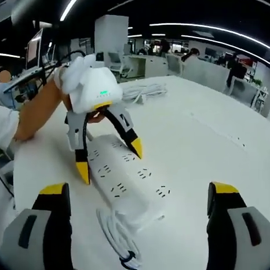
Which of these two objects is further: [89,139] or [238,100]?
[238,100]

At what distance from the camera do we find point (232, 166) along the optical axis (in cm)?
23.1

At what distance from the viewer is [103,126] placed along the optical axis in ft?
1.173

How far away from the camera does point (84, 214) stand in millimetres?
161

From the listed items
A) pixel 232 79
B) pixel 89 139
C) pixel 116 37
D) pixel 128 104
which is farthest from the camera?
pixel 116 37

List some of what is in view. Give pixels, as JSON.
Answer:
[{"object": "coiled white cord", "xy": [118, 238]}]

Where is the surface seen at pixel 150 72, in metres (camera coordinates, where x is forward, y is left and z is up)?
(2.831, -0.385, 1.609)

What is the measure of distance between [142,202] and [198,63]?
4.008 feet

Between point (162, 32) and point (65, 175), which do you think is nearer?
point (65, 175)

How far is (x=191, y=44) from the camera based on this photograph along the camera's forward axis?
3.430 metres

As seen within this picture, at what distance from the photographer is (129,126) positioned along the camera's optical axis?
0.756 feet

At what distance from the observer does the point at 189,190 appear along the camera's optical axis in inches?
7.83

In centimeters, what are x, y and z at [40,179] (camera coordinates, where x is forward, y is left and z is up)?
(20.0, 21.0, -10.1)

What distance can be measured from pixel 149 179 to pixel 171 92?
0.538 m

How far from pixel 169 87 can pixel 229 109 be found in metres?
0.378

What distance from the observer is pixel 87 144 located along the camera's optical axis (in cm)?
25.2

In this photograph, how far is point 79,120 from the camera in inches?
7.16

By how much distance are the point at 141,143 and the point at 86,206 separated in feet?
0.631
